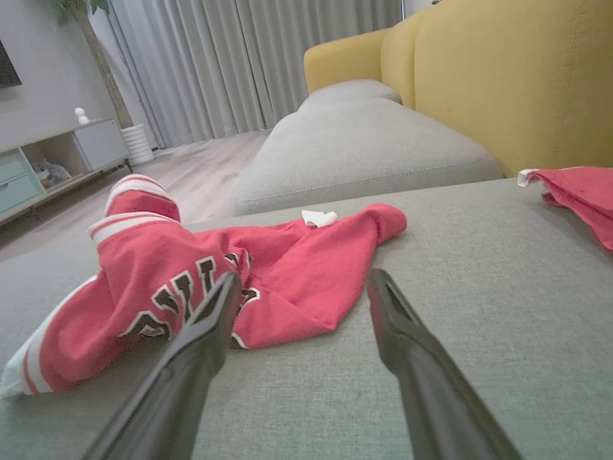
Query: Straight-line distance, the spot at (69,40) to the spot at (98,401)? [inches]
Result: 151.2 inches
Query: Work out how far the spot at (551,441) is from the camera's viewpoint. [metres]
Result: 0.143 metres
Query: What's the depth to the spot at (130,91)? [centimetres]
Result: 365.7 centimetres
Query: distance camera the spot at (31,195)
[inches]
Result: 78.6 inches
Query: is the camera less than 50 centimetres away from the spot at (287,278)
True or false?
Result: true
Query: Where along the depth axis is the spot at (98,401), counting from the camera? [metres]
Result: 0.209 metres
